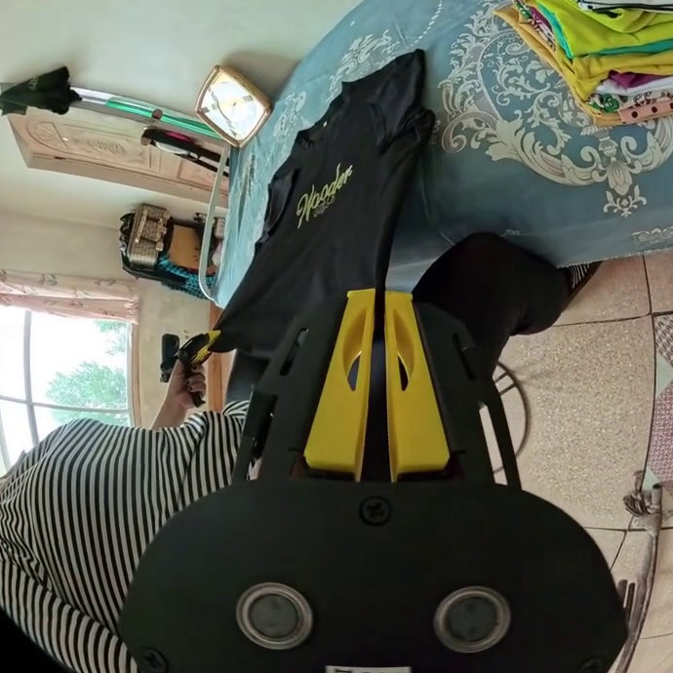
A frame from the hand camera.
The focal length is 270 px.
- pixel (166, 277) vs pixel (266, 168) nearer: pixel (266, 168)
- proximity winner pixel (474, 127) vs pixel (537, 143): pixel (537, 143)
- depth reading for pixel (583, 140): 18 cm
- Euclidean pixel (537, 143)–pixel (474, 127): 12 cm
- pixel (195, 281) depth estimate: 303 cm
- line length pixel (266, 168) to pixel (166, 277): 242 cm
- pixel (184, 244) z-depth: 277 cm
